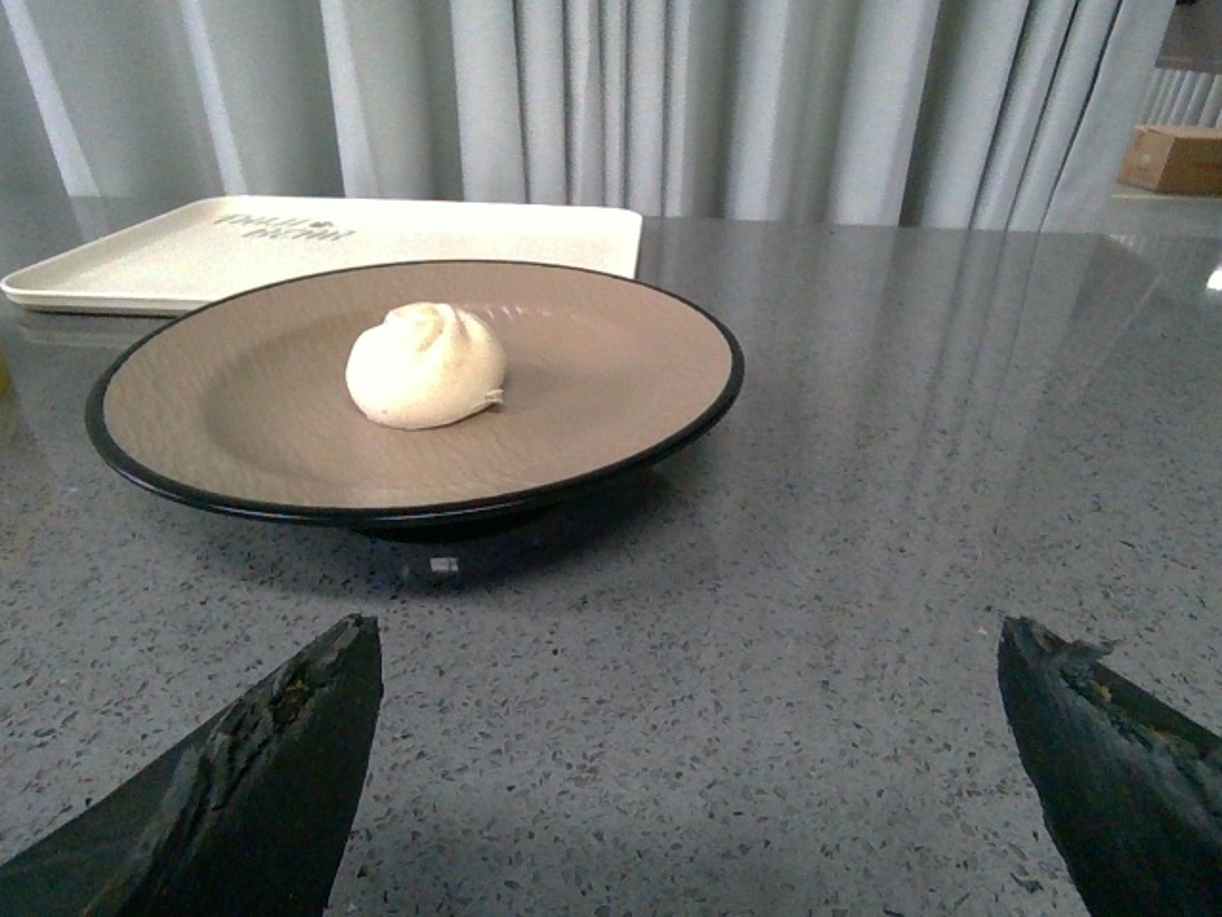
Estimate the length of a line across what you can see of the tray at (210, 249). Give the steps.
Actual size ~ 43.6 cm
Edges: (20, 270), (640, 220)
Size in pixels = sqrt((640 - 20)**2 + (270 - 220)**2) = 622 px
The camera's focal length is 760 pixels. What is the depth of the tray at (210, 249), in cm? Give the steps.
Depth = focal length * actual size / size in pixels = 760 * 43.6 / 622 = 53.3 cm
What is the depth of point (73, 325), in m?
0.440
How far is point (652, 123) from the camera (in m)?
0.658
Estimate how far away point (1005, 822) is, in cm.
17.1
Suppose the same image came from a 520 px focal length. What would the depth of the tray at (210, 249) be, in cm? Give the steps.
Depth = focal length * actual size / size in pixels = 520 * 43.6 / 622 = 36.5 cm
